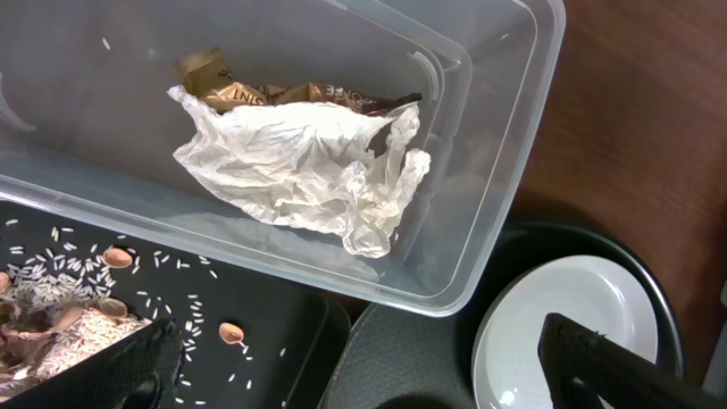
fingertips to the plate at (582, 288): 0.316m
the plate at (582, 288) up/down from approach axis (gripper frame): down by 0.144m
